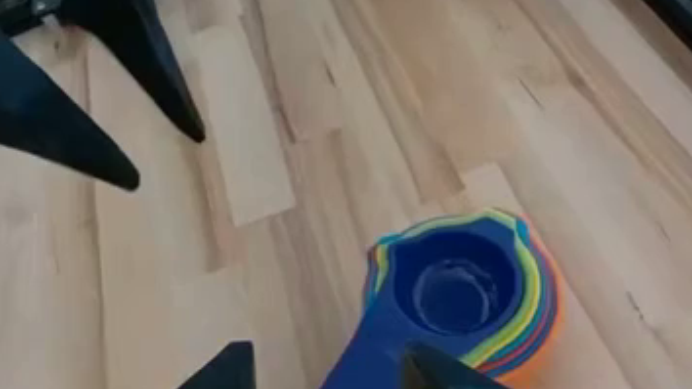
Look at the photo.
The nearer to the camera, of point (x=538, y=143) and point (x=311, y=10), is point (x=538, y=143).
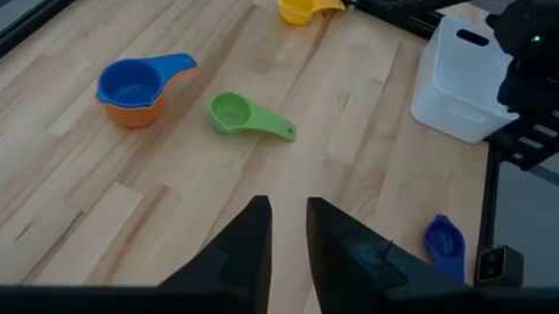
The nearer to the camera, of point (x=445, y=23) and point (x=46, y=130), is point (x=46, y=130).
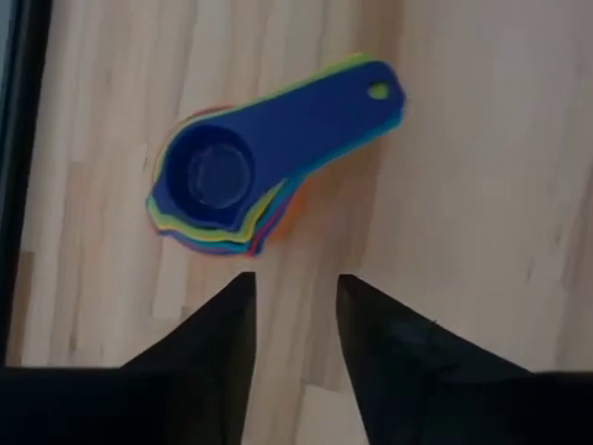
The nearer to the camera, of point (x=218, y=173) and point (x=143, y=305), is point (x=218, y=173).
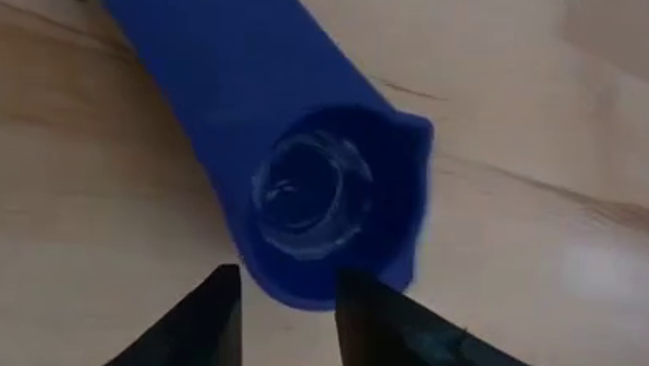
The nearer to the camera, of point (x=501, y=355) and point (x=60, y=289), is point (x=501, y=355).
